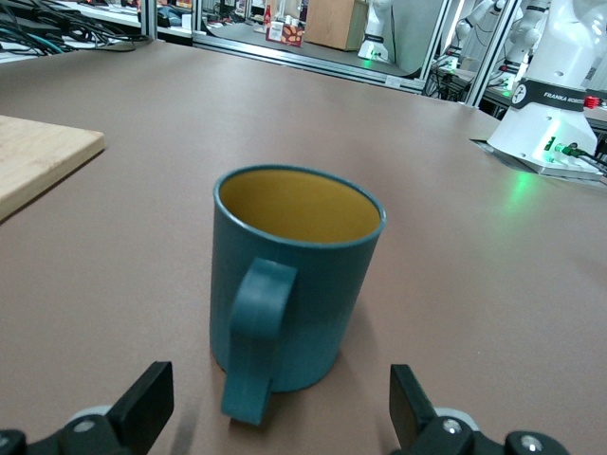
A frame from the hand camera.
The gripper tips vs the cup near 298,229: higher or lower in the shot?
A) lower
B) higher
A
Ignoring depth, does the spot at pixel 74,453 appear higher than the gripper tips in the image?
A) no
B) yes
A
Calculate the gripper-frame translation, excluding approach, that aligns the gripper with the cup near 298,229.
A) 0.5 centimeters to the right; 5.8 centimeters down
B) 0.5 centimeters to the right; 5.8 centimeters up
B
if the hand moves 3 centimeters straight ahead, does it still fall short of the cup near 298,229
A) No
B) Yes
B
